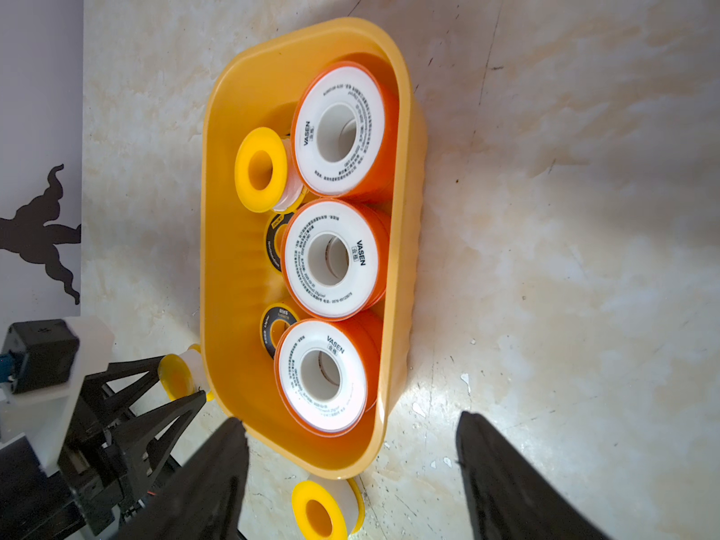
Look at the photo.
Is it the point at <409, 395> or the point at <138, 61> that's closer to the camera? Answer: The point at <409, 395>
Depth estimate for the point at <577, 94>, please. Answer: 162 millimeters
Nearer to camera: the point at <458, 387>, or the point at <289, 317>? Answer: The point at <458, 387>
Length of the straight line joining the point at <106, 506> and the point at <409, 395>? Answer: 234 millimeters
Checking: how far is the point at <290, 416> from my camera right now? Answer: 227 millimeters
